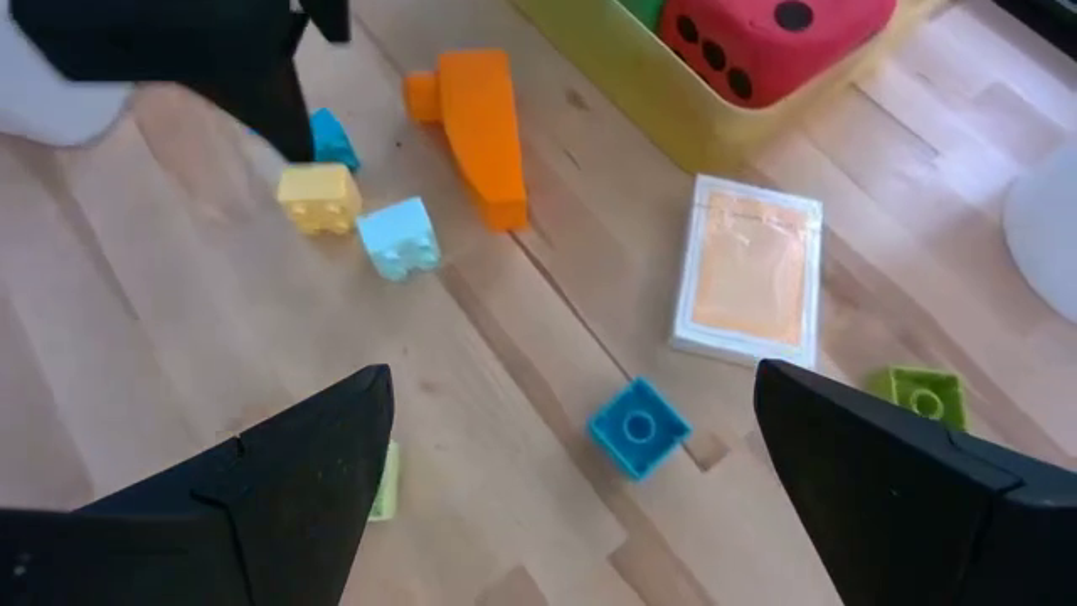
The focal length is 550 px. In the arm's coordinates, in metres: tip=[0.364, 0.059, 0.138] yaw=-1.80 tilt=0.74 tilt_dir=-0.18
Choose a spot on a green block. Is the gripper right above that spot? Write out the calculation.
Green block: pixel (919, 396)
Going straight down, the gripper lands at: (573, 463)
Offset right in the image ≈ 0.155 m
Offset up in the image ≈ 0.026 m
Image right, in the arm's axes = (cos(yaw), sin(yaw)) = (cos(-1.80), sin(-1.80)) = (-0.227, -0.974)
Image up, in the arm's axes = (-sin(yaw), cos(yaw)) = (0.974, -0.227)
Move = offset right × image right + offset up × image up = 0.155 × (-0.227, -0.974) + 0.026 × (0.974, -0.227) = (-0.010, -0.157) m
New position = tip + move = (0.364, 0.059) + (-0.010, -0.157) = (0.354, -0.098) m
Distance to move = √((-0.010)² + (-0.157)²) = 0.157 m
Lined up (within 0.02 m)? 0.157 ≥ 0.02, so no
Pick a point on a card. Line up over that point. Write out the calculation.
Card: pixel (751, 268)
Going straight down, the gripper lands at: (573, 463)
Offset right in the image ≈ 0.088 m
Offset up in the image ≈ 0.088 m
Image right, in the arm's axes = (cos(yaw), sin(yaw)) = (cos(-1.80), sin(-1.80)) = (-0.227, -0.974)
Image up, in the arm's axes = (-sin(yaw), cos(yaw)) = (0.974, -0.227)
Move = offset right × image right + offset up × image up = 0.088 × (-0.227, -0.974) + 0.088 × (0.974, -0.227) = (0.066, -0.106) m
New position = tip + move = (0.364, 0.059) + (0.066, -0.106) = (0.430, -0.047) m
Distance to move = √(0.066² + (-0.106)²) = 0.125 m
Lined up before the move (within 0.02 m)? 0.125 ≥ 0.02, so no
